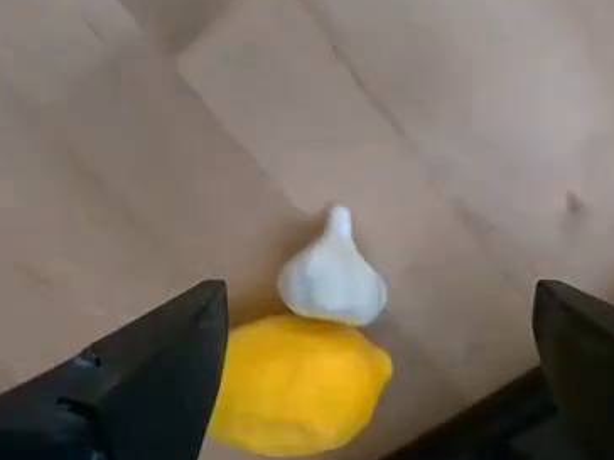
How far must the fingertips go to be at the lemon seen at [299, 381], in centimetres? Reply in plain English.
Straight-line range from the fingertips to the lemon seen at [299, 381]: 8.2 centimetres.
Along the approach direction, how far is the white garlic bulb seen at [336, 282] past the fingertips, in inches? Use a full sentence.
For the fingertips to be even with the white garlic bulb seen at [336, 282], the arm must advance 2.6 inches.
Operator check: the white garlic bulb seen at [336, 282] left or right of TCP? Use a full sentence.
To line up with the white garlic bulb seen at [336, 282], the gripper must shift left.
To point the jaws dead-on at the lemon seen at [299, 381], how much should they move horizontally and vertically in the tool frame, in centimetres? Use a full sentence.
In the gripper frame, pointing the fingers straight at the lemon seen at [299, 381] calls for a shift of 2.3 centimetres to the left and 5.8 centimetres down.
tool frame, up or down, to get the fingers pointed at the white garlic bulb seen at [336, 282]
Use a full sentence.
To aim directly at the white garlic bulb seen at [336, 282], the end effector must shift, in its own frame, down.
